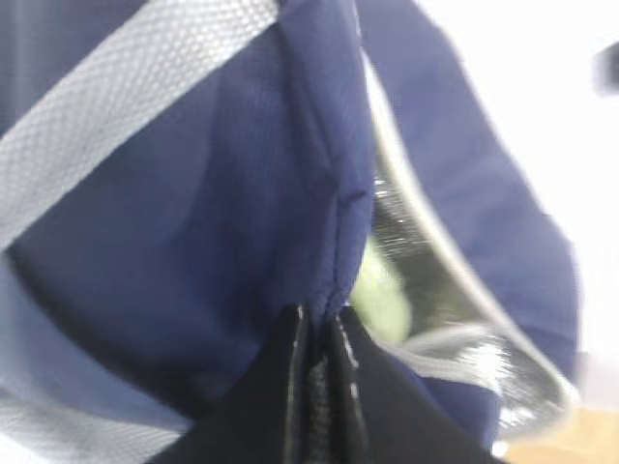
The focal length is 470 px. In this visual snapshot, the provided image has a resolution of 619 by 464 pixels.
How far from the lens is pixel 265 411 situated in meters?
0.073

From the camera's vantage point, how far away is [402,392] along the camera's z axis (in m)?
0.079

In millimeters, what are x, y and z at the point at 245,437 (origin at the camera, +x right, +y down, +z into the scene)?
(-9, 31, 66)

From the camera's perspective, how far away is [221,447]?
0.064 metres

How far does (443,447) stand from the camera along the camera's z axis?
0.210ft

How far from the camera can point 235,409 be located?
2.92 inches

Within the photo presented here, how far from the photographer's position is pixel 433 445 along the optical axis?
0.212ft

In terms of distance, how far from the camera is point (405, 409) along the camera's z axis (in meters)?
0.074

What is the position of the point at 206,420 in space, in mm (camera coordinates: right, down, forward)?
(-15, 30, 71)

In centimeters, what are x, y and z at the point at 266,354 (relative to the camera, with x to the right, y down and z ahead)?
(-0.8, 2.7, 9.2)

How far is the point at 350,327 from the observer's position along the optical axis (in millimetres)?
104

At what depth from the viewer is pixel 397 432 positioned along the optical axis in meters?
0.068
